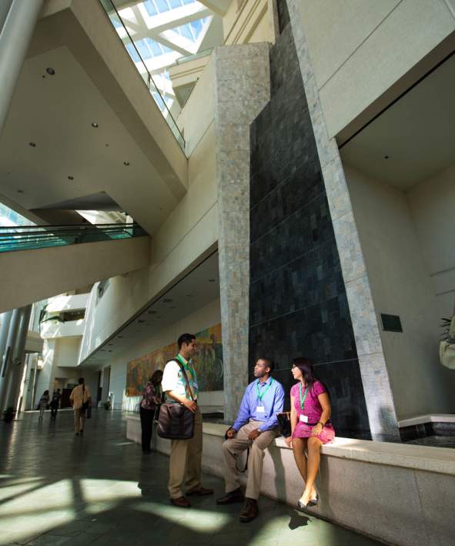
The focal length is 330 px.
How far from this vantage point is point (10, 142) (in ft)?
31.2

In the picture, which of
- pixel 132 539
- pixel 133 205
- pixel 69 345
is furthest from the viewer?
pixel 69 345

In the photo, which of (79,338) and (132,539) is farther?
(79,338)

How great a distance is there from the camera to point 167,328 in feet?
58.0

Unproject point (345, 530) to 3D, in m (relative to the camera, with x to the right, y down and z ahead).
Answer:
(0.90, 1.98, 2.55)

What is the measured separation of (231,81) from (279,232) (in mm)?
4731

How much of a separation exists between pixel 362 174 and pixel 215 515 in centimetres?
509

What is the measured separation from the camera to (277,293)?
5.71m

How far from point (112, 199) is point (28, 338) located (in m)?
18.8

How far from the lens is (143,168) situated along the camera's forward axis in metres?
10.5

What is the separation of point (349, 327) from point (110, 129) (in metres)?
8.10

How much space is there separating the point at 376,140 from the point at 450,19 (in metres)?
1.54

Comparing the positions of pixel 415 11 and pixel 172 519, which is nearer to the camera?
pixel 172 519

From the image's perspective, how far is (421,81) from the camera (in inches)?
162

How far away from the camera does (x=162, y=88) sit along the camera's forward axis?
21516 mm

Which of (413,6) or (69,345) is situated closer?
(413,6)

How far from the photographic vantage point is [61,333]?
112ft

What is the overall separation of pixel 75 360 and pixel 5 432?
25900 mm

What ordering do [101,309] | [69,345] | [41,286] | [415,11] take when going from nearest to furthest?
1. [415,11]
2. [41,286]
3. [101,309]
4. [69,345]

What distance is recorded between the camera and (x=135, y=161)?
404 inches

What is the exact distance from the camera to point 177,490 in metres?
3.18

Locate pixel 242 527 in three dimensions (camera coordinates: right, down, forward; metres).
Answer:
(0.12, 2.02, 2.65)

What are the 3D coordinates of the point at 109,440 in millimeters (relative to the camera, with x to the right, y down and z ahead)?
(-2891, 4119, 8164)
